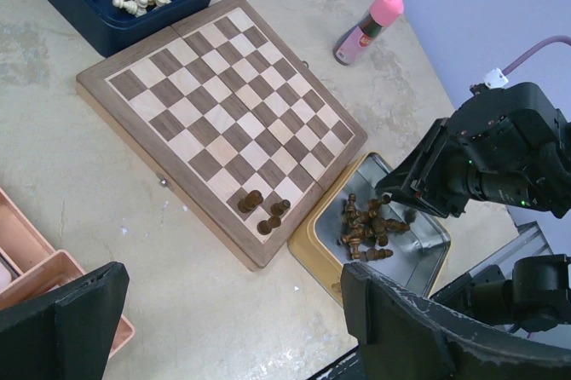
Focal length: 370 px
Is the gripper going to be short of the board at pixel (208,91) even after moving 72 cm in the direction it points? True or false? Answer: false
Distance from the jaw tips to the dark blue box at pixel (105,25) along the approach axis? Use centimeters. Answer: approx. 32 cm
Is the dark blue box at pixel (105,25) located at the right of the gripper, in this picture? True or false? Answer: false
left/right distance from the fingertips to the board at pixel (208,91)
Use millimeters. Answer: 53 mm to the left
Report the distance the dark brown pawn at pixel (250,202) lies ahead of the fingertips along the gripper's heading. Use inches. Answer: approx. 7 in
